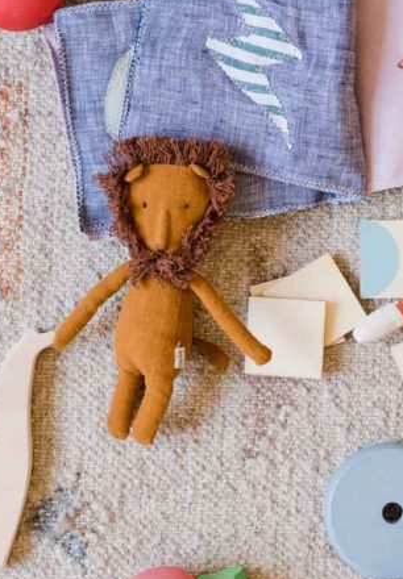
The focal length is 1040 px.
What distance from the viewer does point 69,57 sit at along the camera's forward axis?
32.3 inches

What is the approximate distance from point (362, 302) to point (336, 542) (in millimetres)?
192

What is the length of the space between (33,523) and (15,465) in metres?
0.05

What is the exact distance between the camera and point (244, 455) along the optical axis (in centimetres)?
86

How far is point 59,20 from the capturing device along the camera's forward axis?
0.81 metres

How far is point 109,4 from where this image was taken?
812 mm

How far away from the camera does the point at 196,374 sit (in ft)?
2.84

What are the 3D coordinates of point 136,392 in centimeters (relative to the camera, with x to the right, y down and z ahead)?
(-5, 8, 85)

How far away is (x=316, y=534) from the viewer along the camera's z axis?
863mm

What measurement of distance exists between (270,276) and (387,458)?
0.56 ft

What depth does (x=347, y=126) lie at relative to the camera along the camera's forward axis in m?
0.80

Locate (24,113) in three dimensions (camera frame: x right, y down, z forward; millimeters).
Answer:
(-147, -146, 865)

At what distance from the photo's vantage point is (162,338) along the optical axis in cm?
80

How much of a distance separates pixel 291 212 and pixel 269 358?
122mm

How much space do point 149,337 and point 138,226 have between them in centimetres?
8

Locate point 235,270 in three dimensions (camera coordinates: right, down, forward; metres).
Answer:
(0.03, -0.02, 0.86)

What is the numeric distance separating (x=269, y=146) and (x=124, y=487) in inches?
12.0

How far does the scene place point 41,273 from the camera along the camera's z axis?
2.86 feet
